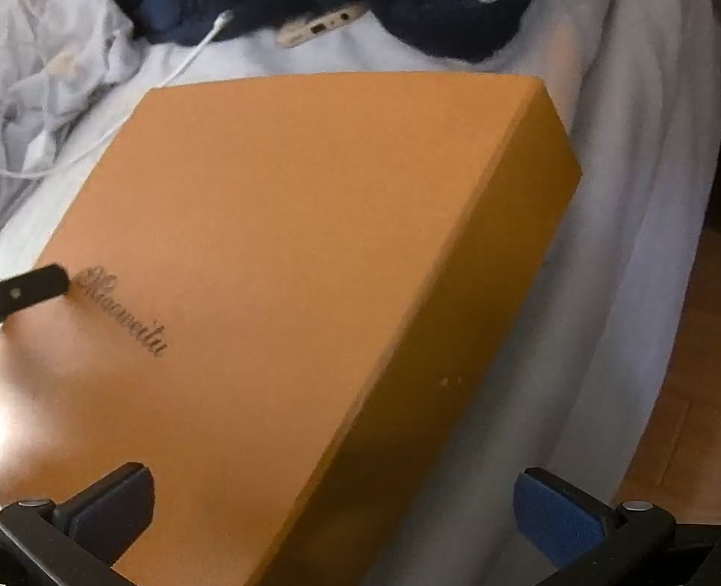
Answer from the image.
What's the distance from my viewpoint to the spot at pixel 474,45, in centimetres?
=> around 24.7 cm
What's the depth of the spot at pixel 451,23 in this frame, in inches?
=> around 9.6 in
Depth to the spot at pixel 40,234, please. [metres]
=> around 0.533 m
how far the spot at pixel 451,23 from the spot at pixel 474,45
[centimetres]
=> around 1.5 cm
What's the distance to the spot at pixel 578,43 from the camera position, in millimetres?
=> around 240 mm
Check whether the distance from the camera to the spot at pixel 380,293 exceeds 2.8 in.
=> yes
